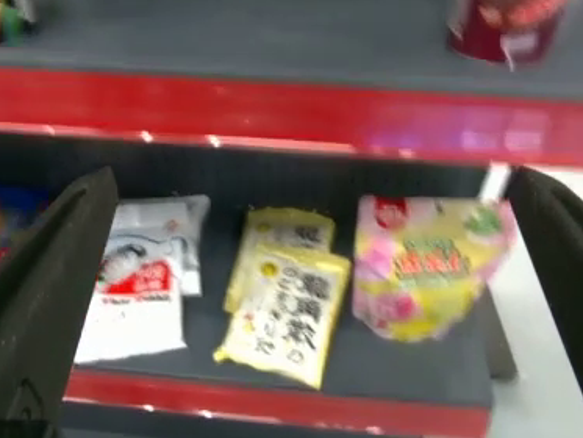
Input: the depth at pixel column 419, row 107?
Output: 31.3 centimeters
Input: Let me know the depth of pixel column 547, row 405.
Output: 118.0 centimeters
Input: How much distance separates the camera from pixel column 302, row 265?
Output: 72.8 centimeters
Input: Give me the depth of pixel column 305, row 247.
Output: 74.9 centimeters
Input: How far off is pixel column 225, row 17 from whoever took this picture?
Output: 38.2 centimeters
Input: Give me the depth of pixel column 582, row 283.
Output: 10.0 centimeters
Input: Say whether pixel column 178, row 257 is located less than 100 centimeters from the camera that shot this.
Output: yes
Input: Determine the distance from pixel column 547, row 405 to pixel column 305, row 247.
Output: 79.1 centimeters
